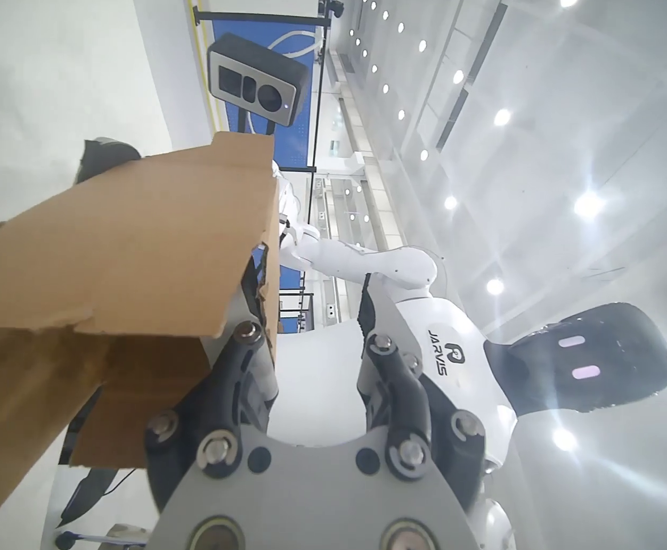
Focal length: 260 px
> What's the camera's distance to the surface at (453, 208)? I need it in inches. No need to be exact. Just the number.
207
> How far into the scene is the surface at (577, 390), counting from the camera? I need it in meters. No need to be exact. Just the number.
0.40
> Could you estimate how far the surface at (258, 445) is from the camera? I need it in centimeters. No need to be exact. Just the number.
6
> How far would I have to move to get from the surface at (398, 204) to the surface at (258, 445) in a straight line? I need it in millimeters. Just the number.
6776
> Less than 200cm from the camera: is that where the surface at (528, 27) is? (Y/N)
N
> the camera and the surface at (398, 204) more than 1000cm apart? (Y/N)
N
